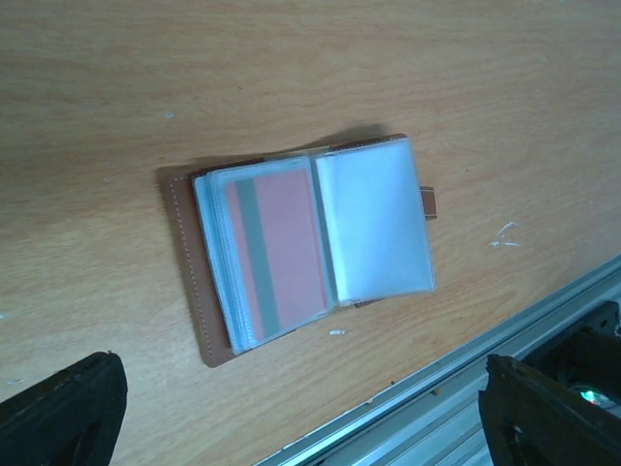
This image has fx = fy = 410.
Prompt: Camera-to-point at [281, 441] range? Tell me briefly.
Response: That's 243 mm.

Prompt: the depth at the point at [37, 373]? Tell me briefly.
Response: Roughly 171 mm.

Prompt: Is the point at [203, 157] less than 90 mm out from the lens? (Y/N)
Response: N.

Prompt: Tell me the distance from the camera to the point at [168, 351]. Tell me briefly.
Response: Maybe 203 mm.

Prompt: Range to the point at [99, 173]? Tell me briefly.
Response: 181 mm or so.

